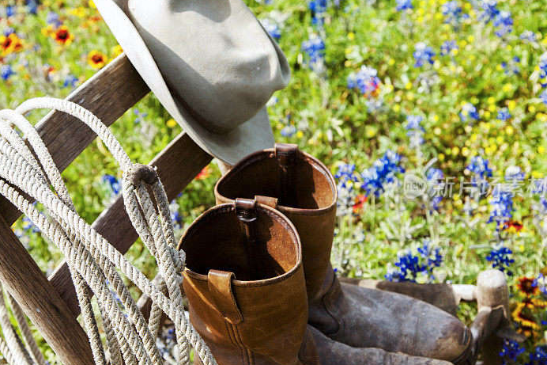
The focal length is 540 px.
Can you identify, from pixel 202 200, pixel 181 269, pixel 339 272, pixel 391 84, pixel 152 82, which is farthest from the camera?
pixel 391 84

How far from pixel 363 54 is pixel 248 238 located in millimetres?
2096

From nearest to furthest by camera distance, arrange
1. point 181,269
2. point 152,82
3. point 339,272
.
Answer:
point 181,269, point 152,82, point 339,272

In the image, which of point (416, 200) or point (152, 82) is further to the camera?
point (416, 200)

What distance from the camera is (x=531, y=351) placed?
197 centimetres

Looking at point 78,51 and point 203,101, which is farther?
point 78,51

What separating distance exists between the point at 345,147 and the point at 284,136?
34 cm

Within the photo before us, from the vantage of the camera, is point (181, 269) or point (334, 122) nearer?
point (181, 269)

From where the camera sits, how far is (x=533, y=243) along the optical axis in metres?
2.32

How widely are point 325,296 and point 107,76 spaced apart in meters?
0.96

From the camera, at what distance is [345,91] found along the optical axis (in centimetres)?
324

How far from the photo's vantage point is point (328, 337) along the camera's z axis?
5.71ft

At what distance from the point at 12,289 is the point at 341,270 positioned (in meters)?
1.38

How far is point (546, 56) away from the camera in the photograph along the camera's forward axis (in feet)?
8.77

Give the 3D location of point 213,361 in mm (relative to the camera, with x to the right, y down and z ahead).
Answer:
(-124, 366, 1110)

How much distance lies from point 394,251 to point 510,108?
108 centimetres

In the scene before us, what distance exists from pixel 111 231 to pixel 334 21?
7.96 ft

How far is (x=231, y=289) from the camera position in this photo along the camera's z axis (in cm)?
124

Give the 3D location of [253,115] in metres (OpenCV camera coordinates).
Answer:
(-0.07, -0.22, 1.80)

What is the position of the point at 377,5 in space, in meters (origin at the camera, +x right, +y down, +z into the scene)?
(0.72, -1.22, 3.81)

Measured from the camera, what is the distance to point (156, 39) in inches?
61.8

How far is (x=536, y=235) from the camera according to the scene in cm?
238

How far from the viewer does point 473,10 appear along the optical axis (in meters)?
3.50
